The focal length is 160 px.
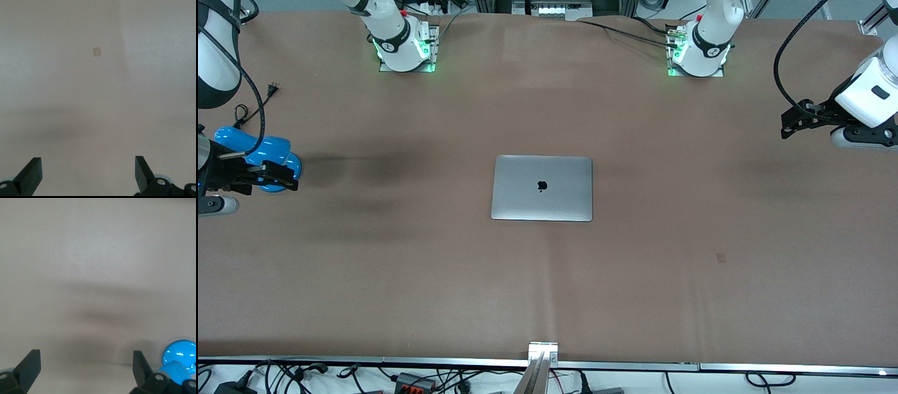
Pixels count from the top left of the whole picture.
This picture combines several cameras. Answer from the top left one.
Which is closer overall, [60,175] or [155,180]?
[155,180]

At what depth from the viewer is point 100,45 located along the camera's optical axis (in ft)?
1.79

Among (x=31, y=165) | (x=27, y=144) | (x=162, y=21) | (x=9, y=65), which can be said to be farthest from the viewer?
(x=27, y=144)

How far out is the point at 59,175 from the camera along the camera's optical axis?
617mm

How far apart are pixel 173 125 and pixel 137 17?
0.40m

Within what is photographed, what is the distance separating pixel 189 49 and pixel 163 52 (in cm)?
8.6

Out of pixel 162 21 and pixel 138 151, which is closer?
pixel 162 21

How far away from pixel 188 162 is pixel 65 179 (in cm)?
47.5

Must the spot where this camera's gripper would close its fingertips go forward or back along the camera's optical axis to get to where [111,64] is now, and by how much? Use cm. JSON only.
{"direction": "forward", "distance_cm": 38.8}

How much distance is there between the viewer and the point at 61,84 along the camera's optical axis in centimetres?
56.8

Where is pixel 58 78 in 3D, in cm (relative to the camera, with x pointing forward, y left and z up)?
(56.6, 13.9, 6.9)

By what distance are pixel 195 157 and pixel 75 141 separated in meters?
0.46

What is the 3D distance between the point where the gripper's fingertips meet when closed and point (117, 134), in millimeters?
434

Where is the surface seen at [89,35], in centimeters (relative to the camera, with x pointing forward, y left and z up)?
(54.2, 2.9, 21.3)

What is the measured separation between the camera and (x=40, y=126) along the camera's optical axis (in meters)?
0.59

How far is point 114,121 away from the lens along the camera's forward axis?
22.77 inches

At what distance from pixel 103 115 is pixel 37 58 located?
310 millimetres

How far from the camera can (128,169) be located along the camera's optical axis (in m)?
0.60

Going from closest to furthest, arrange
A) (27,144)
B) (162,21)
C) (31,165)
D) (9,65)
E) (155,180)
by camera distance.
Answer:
(155,180) < (31,165) < (162,21) < (9,65) < (27,144)

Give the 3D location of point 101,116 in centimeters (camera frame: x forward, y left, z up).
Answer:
(57.8, -1.1, -6.6)

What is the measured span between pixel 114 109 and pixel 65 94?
0.19 m

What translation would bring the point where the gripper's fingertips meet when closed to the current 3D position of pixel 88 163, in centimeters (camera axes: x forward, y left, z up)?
(44.1, 2.6, -18.8)

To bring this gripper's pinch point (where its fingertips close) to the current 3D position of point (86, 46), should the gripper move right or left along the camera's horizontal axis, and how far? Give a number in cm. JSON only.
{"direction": "left", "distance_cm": 3.0}

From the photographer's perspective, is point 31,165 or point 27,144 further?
point 27,144

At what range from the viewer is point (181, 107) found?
0.56m

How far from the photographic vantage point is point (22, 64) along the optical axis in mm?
564

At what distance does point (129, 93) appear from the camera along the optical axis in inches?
22.15
